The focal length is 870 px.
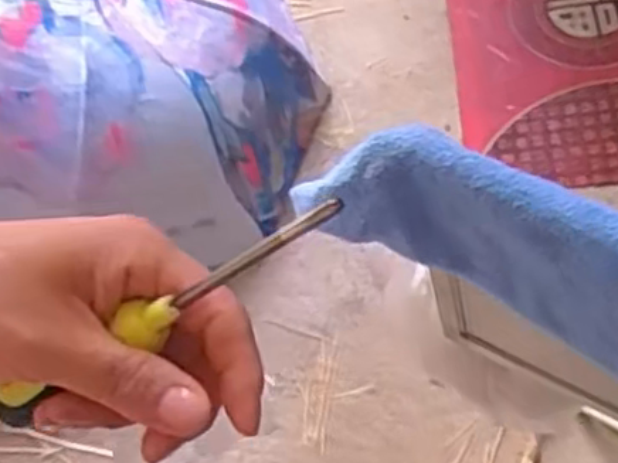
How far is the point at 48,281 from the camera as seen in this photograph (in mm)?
294

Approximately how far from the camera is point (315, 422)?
1.419m

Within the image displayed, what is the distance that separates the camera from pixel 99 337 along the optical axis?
0.960 ft

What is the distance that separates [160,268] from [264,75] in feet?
4.100

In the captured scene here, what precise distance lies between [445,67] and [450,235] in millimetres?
1231

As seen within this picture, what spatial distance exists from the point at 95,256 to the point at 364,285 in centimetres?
125.1

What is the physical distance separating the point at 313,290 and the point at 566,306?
104.2 centimetres

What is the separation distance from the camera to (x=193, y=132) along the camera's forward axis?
55.81 inches

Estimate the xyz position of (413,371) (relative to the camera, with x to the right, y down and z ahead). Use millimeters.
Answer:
(172, 227, 1406)

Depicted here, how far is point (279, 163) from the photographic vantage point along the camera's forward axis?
5.087 feet

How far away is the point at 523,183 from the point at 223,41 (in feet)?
3.402

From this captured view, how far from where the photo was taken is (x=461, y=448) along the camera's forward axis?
132.8 cm

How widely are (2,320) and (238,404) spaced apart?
7.4 centimetres

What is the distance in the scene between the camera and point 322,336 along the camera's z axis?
4.843 ft

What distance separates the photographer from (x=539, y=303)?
0.531 metres

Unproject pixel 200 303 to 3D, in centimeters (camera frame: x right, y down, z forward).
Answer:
(-3.2, 2.4, 29.8)

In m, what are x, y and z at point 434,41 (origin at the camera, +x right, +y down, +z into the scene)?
(0.255, -0.380, 1.739)

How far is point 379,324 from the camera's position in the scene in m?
1.464
